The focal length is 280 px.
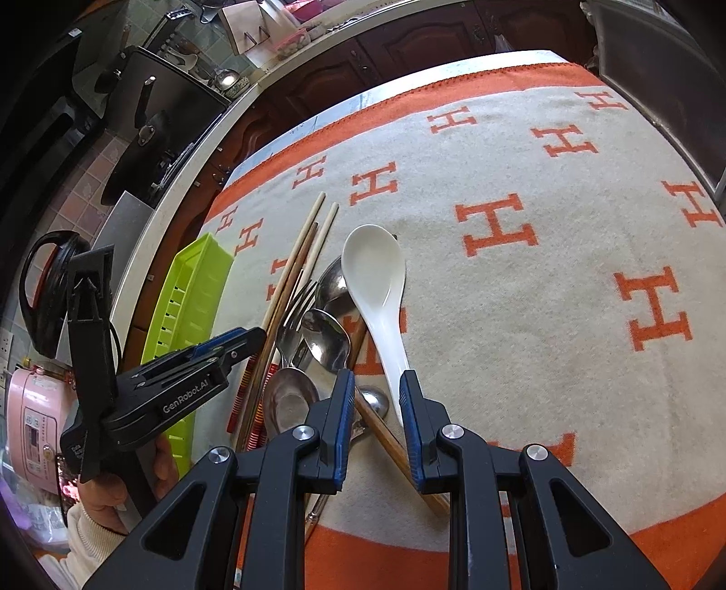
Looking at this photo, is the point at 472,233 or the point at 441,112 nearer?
the point at 472,233

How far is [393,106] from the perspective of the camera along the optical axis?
0.281 m

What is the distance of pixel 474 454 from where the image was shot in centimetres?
6.8

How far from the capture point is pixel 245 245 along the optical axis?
303mm

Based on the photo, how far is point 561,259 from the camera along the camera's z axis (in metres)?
0.130

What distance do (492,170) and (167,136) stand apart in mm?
869

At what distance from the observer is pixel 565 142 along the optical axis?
152 millimetres

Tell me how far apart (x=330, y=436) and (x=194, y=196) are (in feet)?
2.014

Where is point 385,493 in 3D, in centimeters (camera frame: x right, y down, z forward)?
(0.5, 9.9, 12.8)

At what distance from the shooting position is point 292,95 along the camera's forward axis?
26.89 inches

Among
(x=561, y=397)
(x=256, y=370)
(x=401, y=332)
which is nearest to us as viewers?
(x=561, y=397)

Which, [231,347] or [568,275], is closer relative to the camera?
[568,275]

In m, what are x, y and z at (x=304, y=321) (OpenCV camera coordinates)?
(-0.047, 0.007, 0.181)

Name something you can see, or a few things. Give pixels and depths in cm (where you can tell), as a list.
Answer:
- white ceramic spoon (376, 282): 17.0 cm
- wooden handle (389, 443): 12.8 cm
- pink appliance (32, 427)

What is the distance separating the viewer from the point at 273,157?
38.5 centimetres

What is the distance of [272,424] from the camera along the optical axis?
0.535 ft

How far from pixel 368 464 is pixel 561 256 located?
161mm

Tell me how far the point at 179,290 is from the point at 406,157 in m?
0.342
